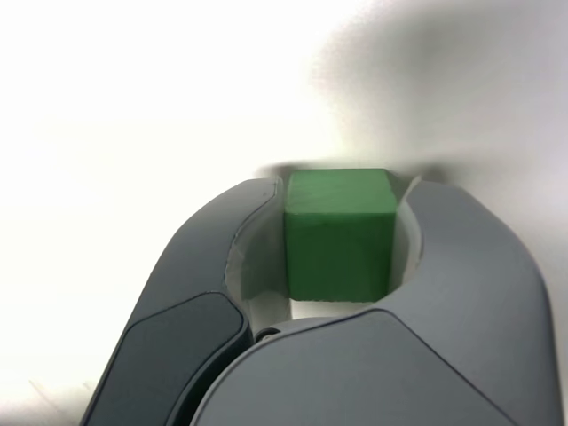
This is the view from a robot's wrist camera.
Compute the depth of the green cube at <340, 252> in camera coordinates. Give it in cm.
about 12 centimetres
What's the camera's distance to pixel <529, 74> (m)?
about 0.12 metres
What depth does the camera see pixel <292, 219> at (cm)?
about 12 centimetres
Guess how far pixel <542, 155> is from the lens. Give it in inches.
about 5 inches
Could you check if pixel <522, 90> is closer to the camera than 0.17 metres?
yep
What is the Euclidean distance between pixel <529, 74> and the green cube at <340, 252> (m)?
about 0.09 metres
